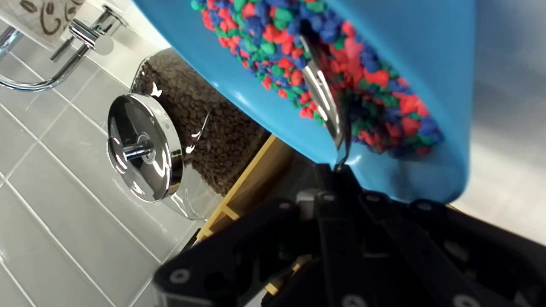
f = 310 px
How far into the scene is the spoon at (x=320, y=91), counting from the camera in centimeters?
Around 14.6 centimeters.

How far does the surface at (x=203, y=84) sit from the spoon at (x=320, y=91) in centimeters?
Around 22.4 centimeters.

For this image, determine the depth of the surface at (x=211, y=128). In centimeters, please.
Around 34.1 centimeters.

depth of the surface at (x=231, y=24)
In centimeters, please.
Around 16.6 centimeters.

